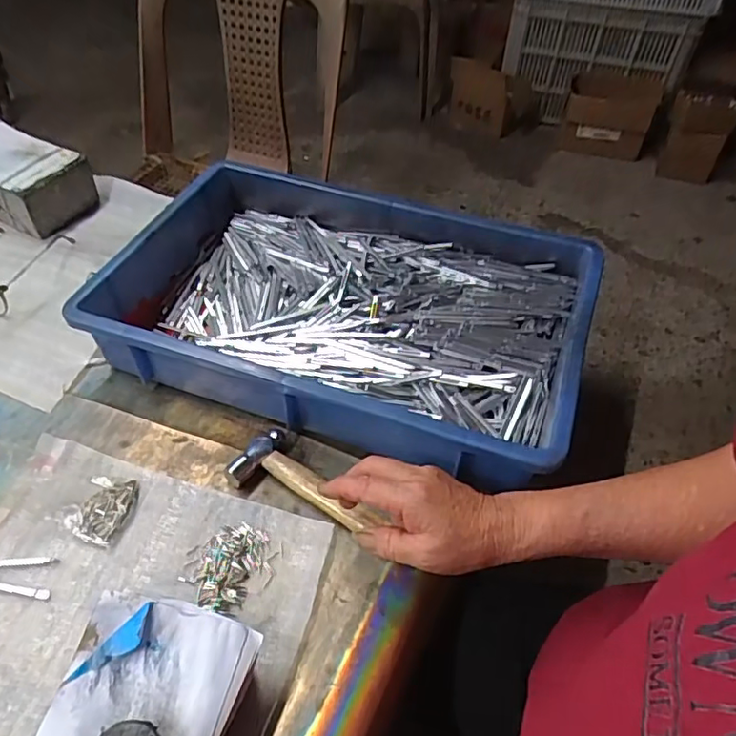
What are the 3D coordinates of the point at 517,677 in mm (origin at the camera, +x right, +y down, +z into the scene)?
(119, 248, 454)

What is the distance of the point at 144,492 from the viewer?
45.7 centimetres

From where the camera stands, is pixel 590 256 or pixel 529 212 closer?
pixel 590 256

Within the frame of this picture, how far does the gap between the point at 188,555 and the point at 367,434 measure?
0.170 m

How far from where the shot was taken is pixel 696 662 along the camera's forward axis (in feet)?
0.757

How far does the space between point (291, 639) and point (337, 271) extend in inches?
14.14

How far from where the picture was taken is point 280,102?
3.261 ft

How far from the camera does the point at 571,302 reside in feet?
1.847

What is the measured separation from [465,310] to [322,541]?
252mm

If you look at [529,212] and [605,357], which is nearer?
[605,357]

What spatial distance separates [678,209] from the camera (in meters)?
1.556

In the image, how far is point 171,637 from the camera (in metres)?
0.342

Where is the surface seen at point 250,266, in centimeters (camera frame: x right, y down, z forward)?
(-12.8, -10.8, 63.0)

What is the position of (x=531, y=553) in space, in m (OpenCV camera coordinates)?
(0.105, 0.120, 0.372)

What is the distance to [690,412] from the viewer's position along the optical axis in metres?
1.175

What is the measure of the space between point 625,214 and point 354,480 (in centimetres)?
144.4

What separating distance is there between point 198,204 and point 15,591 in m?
0.409

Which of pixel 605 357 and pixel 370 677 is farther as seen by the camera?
pixel 605 357

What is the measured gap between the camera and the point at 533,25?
1.557 m

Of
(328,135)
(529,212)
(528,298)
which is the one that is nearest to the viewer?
(528,298)

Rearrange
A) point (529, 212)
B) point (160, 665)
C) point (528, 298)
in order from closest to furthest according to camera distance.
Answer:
1. point (160, 665)
2. point (528, 298)
3. point (529, 212)

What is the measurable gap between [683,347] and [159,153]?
1114 mm

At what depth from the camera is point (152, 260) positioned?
0.580 m
